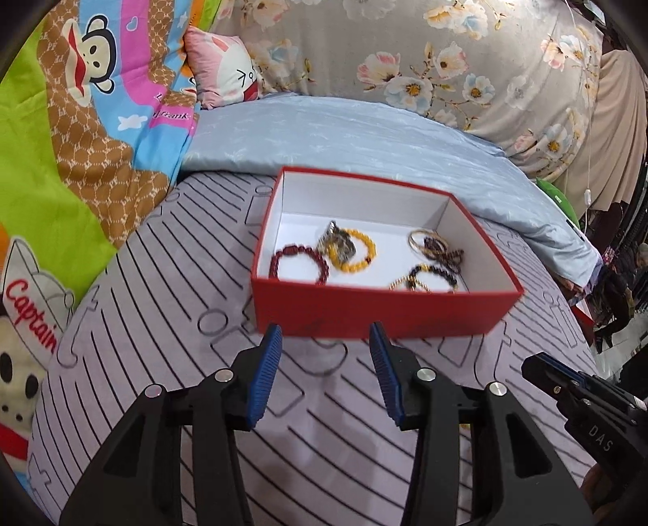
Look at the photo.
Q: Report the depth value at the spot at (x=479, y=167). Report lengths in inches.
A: 24.3 inches
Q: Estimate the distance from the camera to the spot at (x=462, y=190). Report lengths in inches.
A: 15.7 inches
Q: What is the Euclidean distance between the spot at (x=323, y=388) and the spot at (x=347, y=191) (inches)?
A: 8.9 inches
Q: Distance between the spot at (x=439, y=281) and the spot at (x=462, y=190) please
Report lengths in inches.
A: 9.8 inches
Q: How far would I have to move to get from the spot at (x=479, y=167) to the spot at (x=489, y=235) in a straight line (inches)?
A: 15.9 inches
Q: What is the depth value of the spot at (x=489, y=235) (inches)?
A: 14.2 inches
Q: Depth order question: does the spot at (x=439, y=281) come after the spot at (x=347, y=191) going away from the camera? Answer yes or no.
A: no
